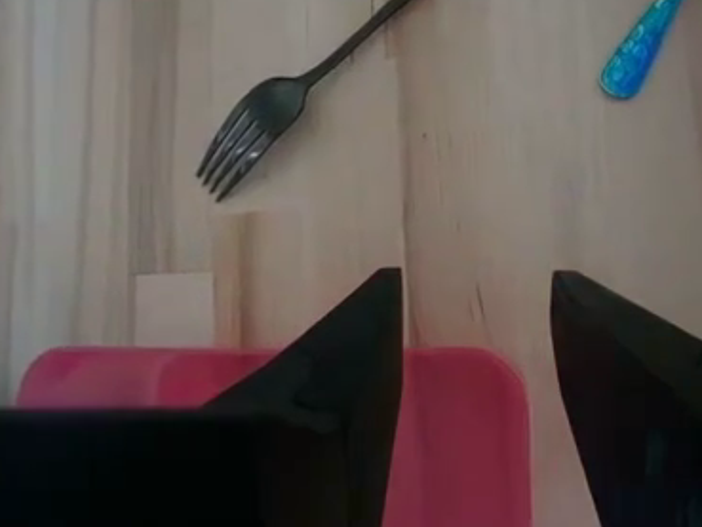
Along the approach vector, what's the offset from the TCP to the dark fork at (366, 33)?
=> approx. 19.9 centimeters
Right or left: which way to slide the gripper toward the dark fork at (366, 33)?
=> left
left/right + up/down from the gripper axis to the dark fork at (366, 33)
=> 4.3 centimeters to the left, 3.0 centimeters up
